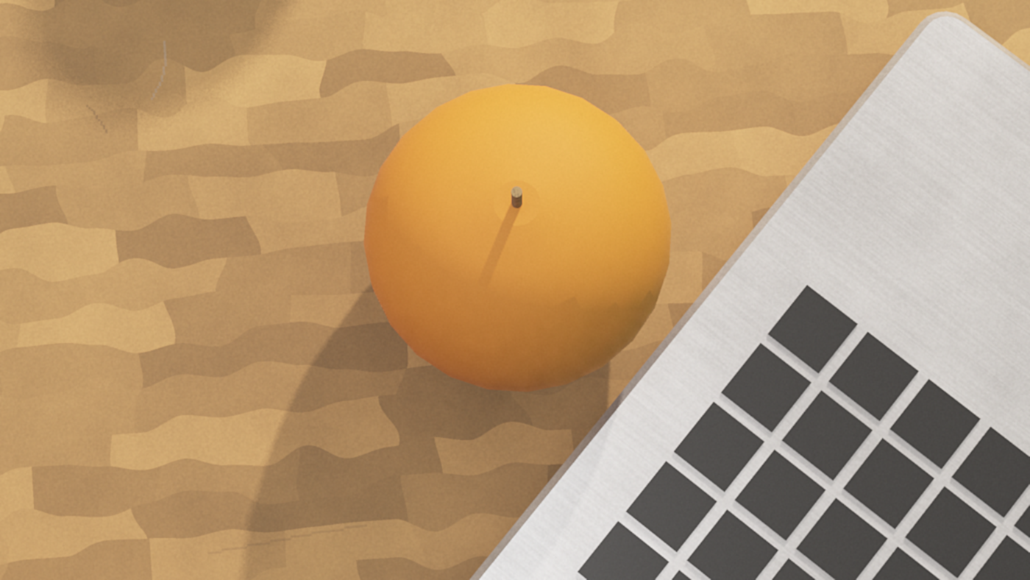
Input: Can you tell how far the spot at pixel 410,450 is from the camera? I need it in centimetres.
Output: 57.9 cm.
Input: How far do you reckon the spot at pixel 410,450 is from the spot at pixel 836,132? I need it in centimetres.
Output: 13.5 cm.
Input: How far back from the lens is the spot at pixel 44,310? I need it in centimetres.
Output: 58.8 cm.
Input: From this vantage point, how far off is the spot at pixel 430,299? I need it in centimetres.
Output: 52.9 cm.
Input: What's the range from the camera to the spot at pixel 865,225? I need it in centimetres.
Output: 57.9 cm.
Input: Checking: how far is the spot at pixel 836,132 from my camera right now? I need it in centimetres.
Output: 58.5 cm.
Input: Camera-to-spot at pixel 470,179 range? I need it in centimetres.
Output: 52.5 cm.
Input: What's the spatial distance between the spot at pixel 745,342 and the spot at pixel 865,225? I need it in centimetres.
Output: 4.3 cm.
